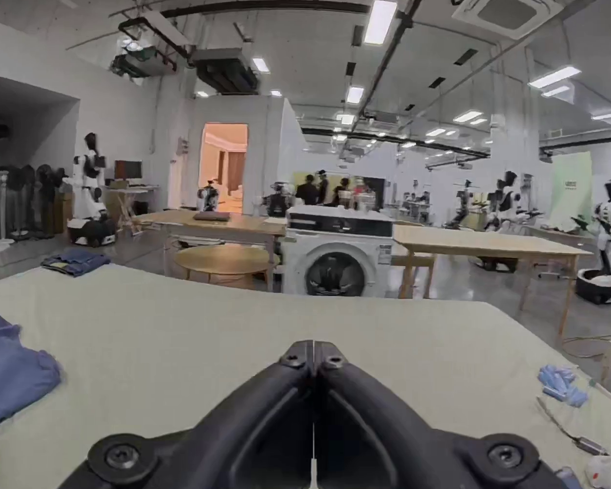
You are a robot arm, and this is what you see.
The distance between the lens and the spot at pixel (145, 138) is five hundred thirty-two centimetres.
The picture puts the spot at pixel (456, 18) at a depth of two hundred twenty-three centimetres.
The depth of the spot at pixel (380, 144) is seven hundred twenty-four centimetres.
